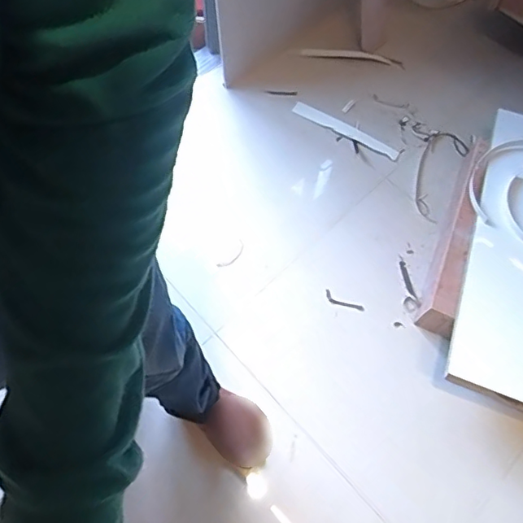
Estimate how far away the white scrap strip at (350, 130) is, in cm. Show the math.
Endpoints: (294, 105), (398, 157)
True size ≈ 32.1 cm
Apparent size = √((398 - 294)² + (157 - 105)²) = 116 px
Focal length ≈ 520 px
Depth = focal length · true size / apparent size = 520 · 32.1 / 116 = 143.9 cm
